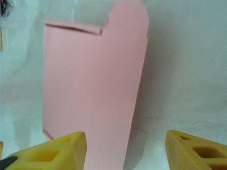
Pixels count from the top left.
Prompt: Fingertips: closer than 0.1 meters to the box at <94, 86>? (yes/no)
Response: yes

